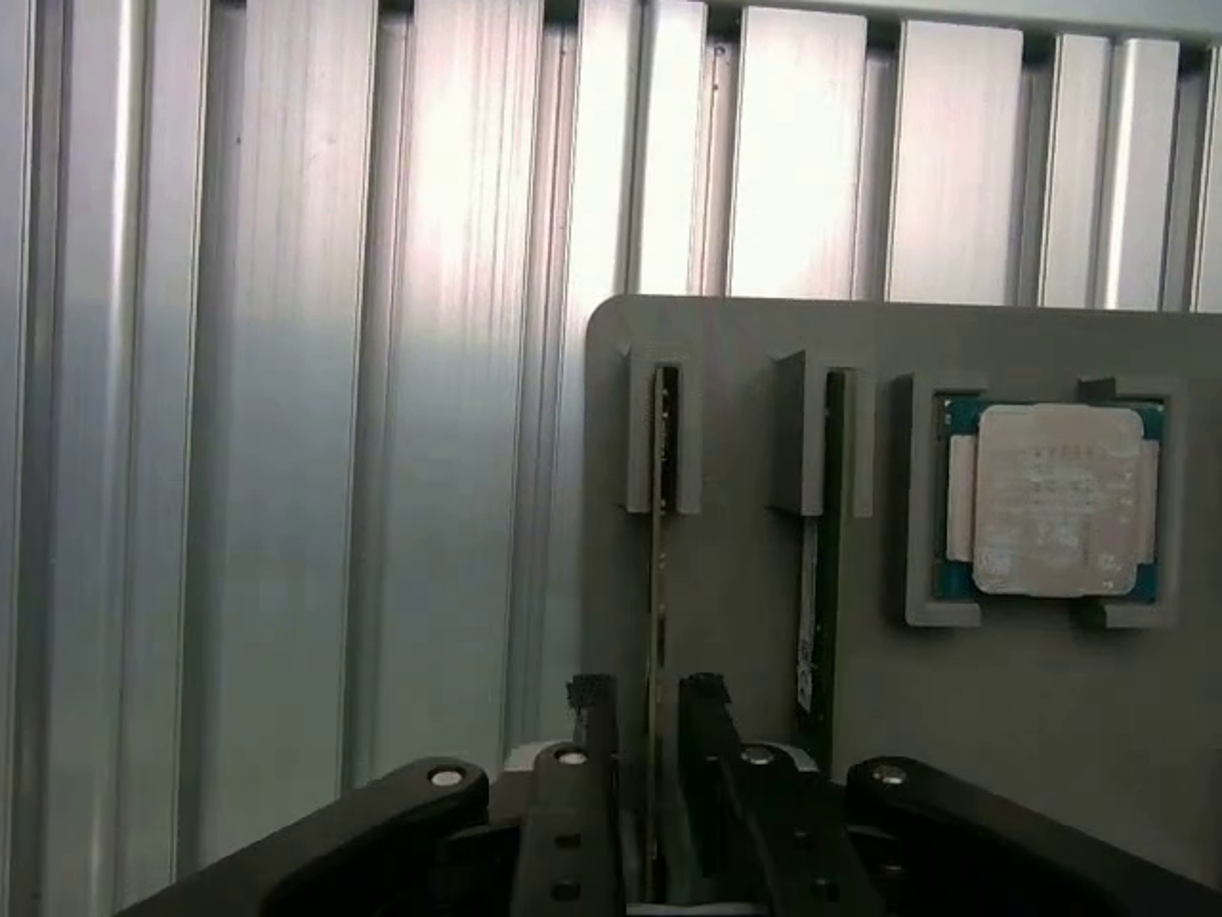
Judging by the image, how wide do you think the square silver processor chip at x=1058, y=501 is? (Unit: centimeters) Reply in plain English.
The width of the square silver processor chip at x=1058, y=501 is 3.9 centimeters.
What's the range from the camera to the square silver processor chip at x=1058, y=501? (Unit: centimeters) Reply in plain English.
The estimated depth of the square silver processor chip at x=1058, y=501 from the camera is 16.7 centimeters.
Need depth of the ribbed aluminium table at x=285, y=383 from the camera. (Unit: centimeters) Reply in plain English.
From where the picture was taken, the ribbed aluminium table at x=285, y=383 is about 18.2 centimeters away.
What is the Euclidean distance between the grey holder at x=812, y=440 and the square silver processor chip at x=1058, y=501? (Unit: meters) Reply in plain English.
Going straight from the grey holder at x=812, y=440 to the square silver processor chip at x=1058, y=501 covers 0.061 meters.
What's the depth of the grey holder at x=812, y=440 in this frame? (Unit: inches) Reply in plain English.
The distance from the camera to the grey holder at x=812, y=440 is 6.2 inches.
